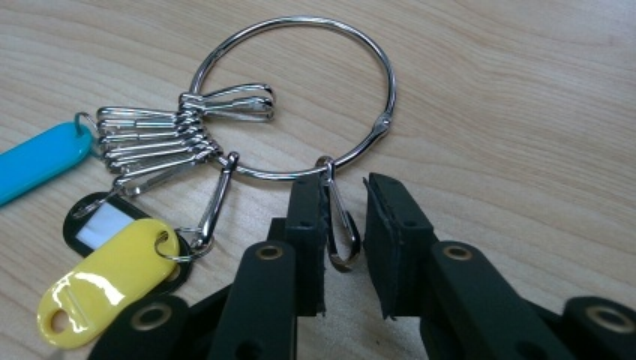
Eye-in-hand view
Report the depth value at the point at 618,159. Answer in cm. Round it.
About 12 cm.

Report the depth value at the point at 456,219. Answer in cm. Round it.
About 11 cm.

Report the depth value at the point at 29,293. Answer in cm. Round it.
About 11 cm.

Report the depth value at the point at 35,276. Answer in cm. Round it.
About 11 cm.

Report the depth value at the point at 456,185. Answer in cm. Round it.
About 12 cm.

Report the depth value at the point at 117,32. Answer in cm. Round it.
About 16 cm.

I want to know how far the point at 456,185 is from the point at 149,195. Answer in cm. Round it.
About 11 cm.

